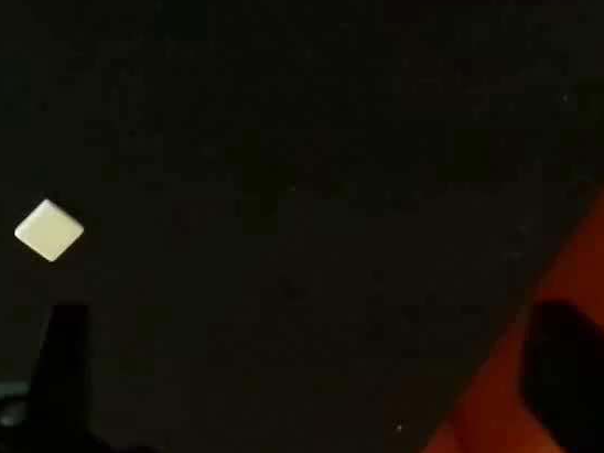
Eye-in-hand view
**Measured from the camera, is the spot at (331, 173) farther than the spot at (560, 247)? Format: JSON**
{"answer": false}

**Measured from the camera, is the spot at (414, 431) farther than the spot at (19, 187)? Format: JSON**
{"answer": true}

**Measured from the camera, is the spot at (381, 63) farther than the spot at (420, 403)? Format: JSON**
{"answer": false}

